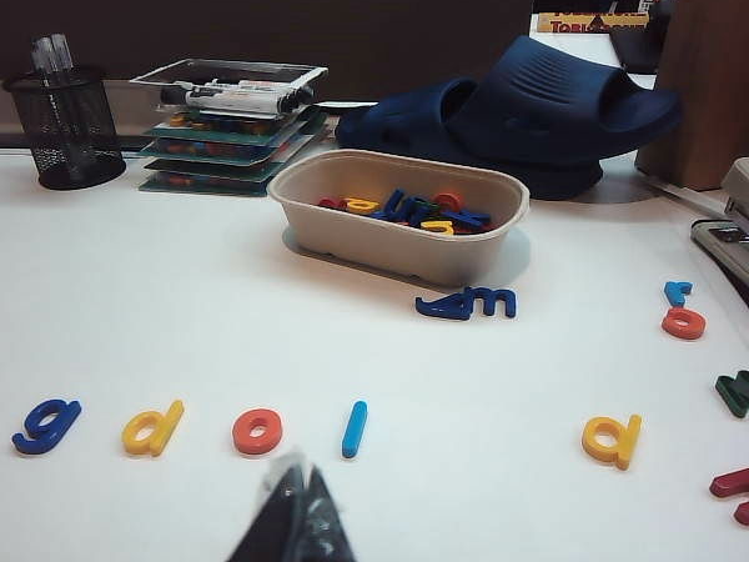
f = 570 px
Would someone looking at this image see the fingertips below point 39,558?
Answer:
no
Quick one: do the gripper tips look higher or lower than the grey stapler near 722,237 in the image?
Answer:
lower
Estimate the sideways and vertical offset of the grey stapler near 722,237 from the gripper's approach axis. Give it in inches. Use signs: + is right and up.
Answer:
10.4, -4.6
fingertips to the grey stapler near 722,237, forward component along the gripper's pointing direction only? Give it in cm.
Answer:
30.1
